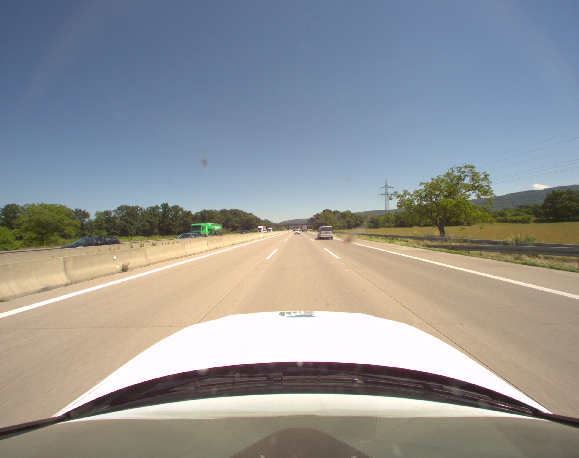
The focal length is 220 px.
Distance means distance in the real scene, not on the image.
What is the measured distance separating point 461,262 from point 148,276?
12.3 metres

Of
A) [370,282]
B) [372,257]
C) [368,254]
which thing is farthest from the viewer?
[368,254]

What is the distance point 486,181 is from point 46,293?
36414 mm

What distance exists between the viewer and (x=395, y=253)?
508 inches

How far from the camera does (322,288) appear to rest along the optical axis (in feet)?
18.5

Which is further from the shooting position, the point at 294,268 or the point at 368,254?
the point at 368,254

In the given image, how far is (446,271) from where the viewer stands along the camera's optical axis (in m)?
7.52

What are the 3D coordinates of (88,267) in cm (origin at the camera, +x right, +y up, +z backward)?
(-665, -124, -749)

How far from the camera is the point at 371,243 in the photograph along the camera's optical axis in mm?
21921

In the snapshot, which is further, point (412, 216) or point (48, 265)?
point (412, 216)

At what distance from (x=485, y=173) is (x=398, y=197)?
10198 mm

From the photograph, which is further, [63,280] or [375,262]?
[375,262]

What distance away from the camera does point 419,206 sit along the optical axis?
31.2 m

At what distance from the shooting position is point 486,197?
27.0m

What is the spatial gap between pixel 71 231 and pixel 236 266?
71.8m

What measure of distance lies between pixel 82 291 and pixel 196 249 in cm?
936

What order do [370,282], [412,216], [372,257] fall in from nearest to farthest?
1. [370,282]
2. [372,257]
3. [412,216]

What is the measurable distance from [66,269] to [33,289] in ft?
3.55

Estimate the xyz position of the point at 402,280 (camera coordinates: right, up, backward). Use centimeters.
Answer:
(322, -147, -630)

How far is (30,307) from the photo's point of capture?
4.72 meters

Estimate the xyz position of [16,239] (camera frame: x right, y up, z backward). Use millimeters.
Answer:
(-29964, -1171, -25010)

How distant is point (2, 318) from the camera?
413cm

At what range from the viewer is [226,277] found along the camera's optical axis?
7.25m
